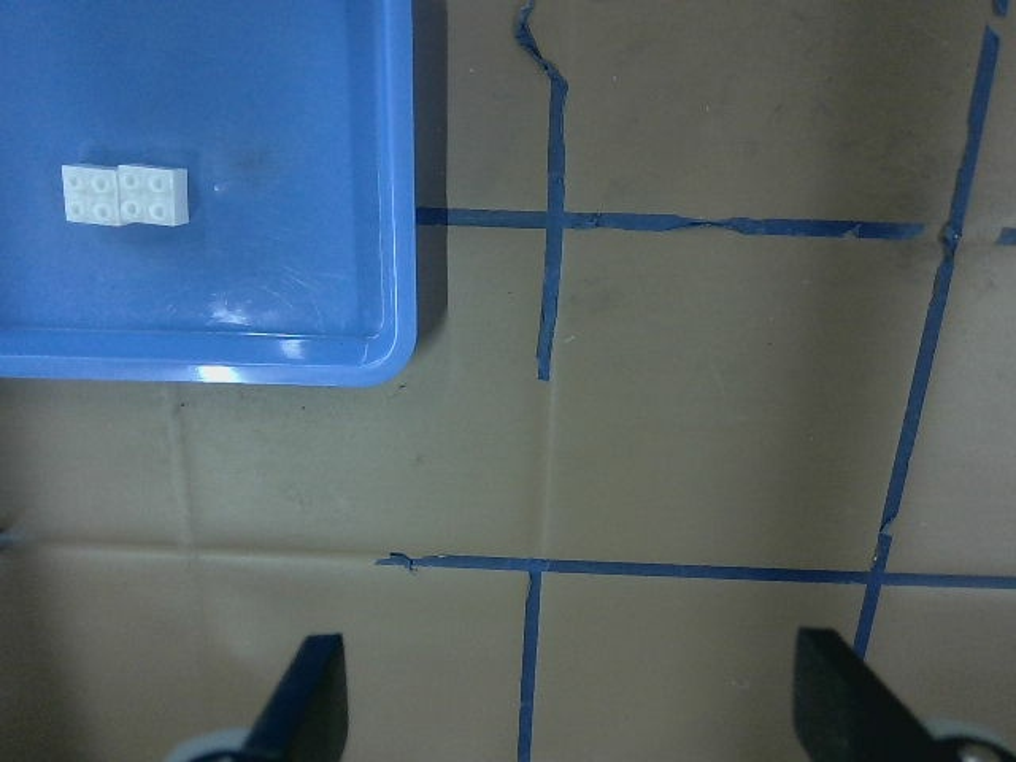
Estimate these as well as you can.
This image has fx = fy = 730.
Side to side, the width of the block @ (89, 186) is about 1.3 inches.
In this image, the depth of the block @ (89, 186) is roughly 16.6 inches.
